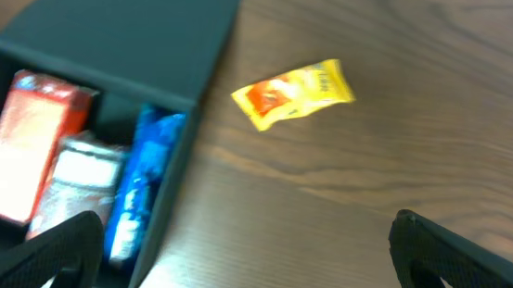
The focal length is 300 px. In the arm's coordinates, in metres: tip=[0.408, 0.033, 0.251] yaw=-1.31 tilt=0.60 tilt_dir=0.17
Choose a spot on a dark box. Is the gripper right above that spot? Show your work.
Dark box: pixel (121, 31)
Going straight down, the gripper lands at: (229, 190)
Gap right in the image ~ -0.115 m
Gap up in the image ~ 0.165 m
Image right, in the arm's axes = (cos(yaw), sin(yaw)) = (cos(-1.31), sin(-1.31)) = (0.258, -0.966)
Image up, in the arm's axes = (-sin(yaw), cos(yaw)) = (0.966, 0.258)
Move = gap right * image right + gap up * image up = -0.115 * (0.258, -0.966) + 0.165 * (0.966, 0.258) = (0.130, 0.154) m
Goal = tip + move = (0.408, 0.033) + (0.130, 0.154) = (0.538, 0.187) m
Distance to move = sqrt(0.130**2 + 0.154**2) = 0.202 m
Lined up (within 0.02 m)? 0.202 >= 0.02, so no
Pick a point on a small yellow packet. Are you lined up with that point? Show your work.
Small yellow packet: pixel (285, 97)
Going straight down, the gripper lands at: (229, 190)
Gap right in the image ~ 0.062 m
Gap up in the image ~ 0.106 m
Image right, in the arm's axes = (cos(yaw), sin(yaw)) = (cos(-1.31), sin(-1.31)) = (0.258, -0.966)
Image up, in the arm's axes = (-sin(yaw), cos(yaw)) = (0.966, 0.258)
Move = gap right * image right + gap up * image up = 0.062 * (0.258, -0.966) + 0.106 * (0.966, 0.258) = (0.118, -0.033) m
Goal = tip + move = (0.408, 0.033) + (0.118, -0.033) = (0.526, 0.000) m
Distance to move = sqrt(0.118**2 + (-0.033)**2) = 0.123 m
Lined up (within 0.02 m)? 0.123 >= 0.02, so no
